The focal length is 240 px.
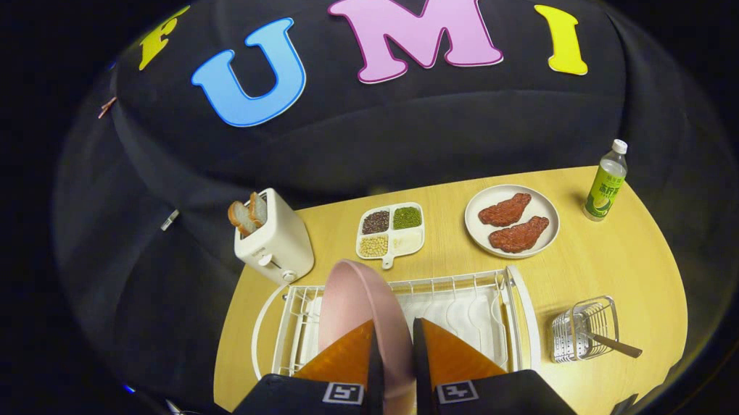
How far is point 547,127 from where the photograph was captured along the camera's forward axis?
48.3cm

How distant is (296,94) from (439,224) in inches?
19.08

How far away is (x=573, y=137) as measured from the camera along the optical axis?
1.591 ft

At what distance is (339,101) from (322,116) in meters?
0.060

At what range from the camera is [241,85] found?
1.491 feet

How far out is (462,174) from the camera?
62.9cm

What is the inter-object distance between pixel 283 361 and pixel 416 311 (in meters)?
0.298

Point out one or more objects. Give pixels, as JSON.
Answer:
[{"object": "wooden table", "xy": [626, 261]}, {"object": "wire basket", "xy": [578, 327]}, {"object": "white dish rack", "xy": [521, 304]}, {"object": "pink plate", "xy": [358, 304]}]

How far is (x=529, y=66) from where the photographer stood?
14.82 inches

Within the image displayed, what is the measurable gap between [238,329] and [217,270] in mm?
466

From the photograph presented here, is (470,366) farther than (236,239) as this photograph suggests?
No

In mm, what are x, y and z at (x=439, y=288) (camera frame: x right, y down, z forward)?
(120, 163, 382)

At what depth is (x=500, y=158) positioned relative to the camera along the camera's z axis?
579 millimetres

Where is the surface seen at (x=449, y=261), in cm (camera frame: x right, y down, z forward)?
(15.1, 11.7, 42.4)

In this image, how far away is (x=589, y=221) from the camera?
0.348m

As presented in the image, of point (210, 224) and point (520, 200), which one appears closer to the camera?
point (520, 200)

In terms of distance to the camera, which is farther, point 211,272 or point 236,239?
point 211,272

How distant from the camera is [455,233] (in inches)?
18.46
